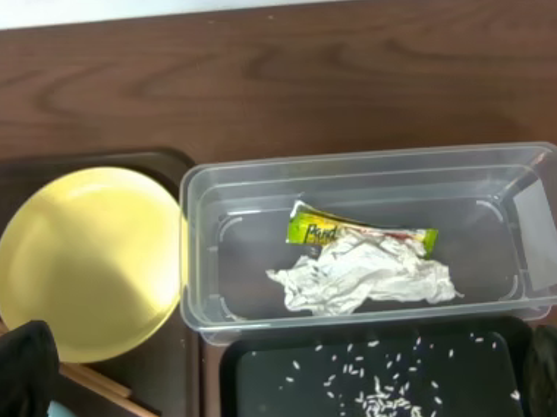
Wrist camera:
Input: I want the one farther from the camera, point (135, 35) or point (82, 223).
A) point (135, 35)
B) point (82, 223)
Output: A
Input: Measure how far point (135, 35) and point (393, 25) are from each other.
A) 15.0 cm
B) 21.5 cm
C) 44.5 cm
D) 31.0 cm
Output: D
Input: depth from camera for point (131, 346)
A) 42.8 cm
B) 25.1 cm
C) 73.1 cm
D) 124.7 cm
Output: A
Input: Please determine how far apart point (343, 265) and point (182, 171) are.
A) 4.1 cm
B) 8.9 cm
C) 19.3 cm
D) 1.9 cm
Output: C
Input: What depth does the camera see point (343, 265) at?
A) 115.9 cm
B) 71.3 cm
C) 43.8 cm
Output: C
